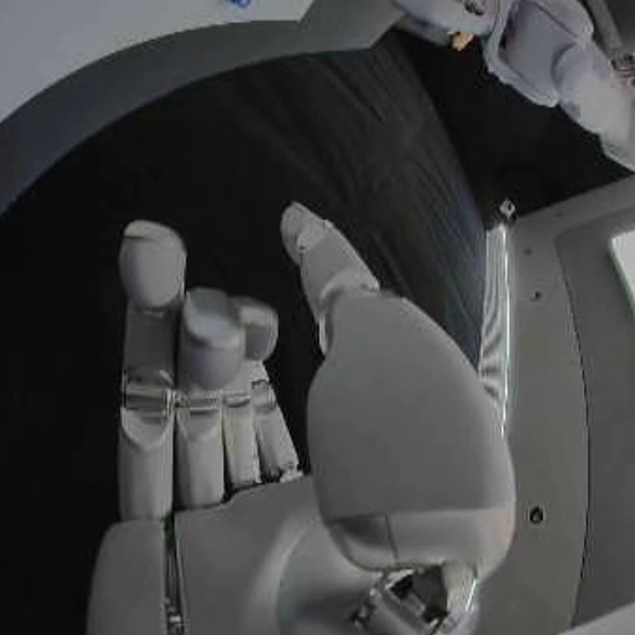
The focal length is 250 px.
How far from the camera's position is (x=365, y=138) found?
115.7 centimetres

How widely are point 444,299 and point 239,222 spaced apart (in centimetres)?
122.8

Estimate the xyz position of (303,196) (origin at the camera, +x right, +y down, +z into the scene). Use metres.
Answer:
(-0.047, -0.345, 0.859)

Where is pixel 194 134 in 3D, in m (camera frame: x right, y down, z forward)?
(-0.355, -0.437, 0.618)

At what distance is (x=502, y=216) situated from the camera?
2.189 metres

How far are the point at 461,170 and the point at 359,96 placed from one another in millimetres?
1464

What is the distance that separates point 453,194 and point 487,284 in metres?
0.706

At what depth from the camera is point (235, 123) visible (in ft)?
2.359

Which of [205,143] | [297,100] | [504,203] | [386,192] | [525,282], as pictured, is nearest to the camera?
[205,143]

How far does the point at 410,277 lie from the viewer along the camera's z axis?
1211 millimetres

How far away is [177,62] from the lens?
19.0cm

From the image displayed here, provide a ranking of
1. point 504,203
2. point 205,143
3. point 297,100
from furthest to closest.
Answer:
1. point 504,203
2. point 297,100
3. point 205,143

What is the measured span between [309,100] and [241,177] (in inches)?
20.29

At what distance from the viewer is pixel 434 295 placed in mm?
1345

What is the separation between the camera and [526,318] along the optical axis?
1426 millimetres

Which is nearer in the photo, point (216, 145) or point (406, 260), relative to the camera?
point (216, 145)

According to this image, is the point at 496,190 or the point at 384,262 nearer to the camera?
the point at 384,262

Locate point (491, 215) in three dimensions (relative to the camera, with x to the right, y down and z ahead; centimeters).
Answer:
(187.5, -89.2, 229.3)

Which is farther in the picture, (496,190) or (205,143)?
(496,190)

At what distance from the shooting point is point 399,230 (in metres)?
1.209

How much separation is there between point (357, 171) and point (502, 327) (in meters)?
1.401

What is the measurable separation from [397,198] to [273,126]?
720mm

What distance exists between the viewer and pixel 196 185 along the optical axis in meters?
0.611
